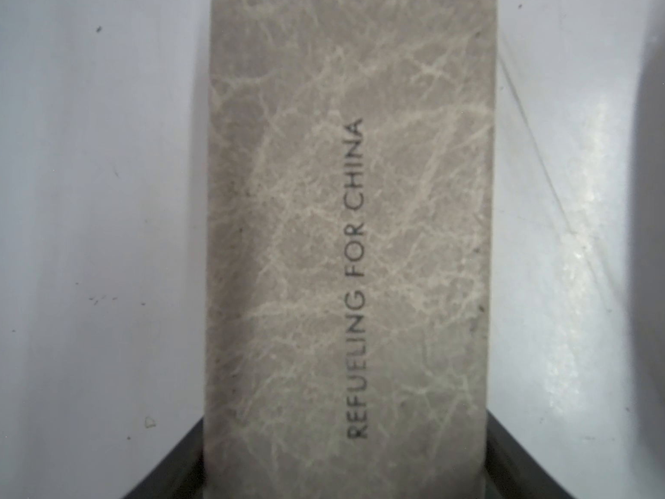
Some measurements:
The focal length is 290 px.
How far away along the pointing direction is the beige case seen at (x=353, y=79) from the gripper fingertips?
around 7 mm

